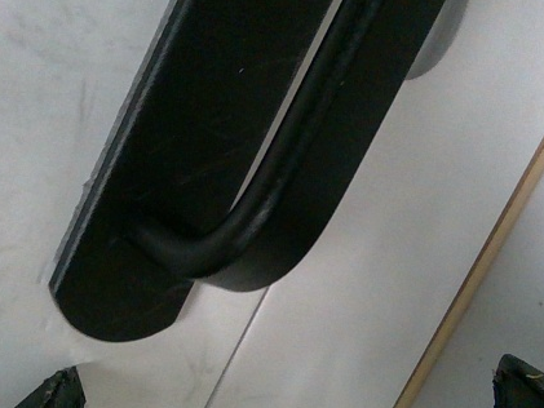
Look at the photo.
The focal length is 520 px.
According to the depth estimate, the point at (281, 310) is 13 centimeters from the camera.
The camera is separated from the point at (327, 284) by 14 centimeters.
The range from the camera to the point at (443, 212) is 17 centimeters.
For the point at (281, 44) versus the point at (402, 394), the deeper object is the point at (402, 394).
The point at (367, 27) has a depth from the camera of 7 centimeters.
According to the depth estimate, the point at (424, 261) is 17 centimeters from the camera.
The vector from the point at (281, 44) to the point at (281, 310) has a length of 7 centimeters.
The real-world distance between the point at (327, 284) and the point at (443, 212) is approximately 5 centimeters.
